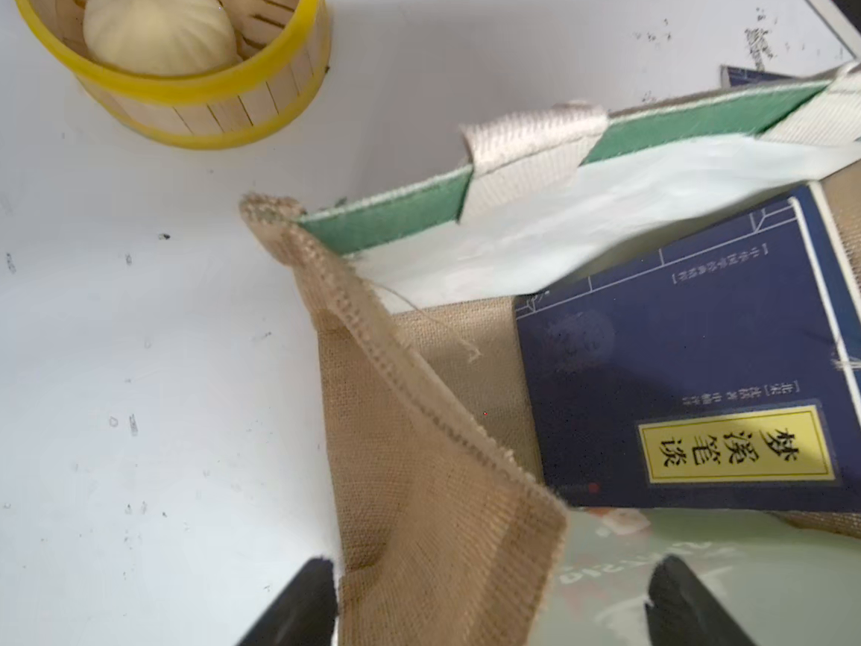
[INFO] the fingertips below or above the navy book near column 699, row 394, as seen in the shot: below
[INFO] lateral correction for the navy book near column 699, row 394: right
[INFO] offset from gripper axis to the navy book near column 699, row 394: right 9.8cm, then down 5.6cm
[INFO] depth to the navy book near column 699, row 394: 23.4cm
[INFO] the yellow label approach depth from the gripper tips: 10.4cm
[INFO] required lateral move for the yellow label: right
